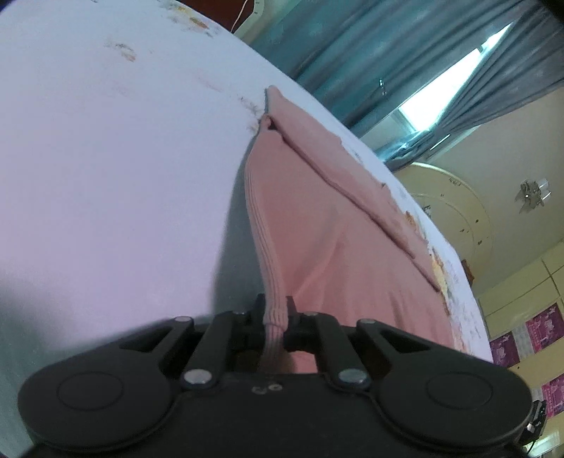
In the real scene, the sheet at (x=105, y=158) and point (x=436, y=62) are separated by 5.4 ft, point to point.
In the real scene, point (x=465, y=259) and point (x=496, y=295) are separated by 2.8 ft, point to point.
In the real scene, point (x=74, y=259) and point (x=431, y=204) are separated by 6.7 ft, point to point.
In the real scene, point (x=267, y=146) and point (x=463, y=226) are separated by 7.1 ft, point to point.
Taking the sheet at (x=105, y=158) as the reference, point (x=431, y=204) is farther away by 5.2 ft.
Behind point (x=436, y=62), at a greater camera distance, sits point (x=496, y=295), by 3.6 ft.
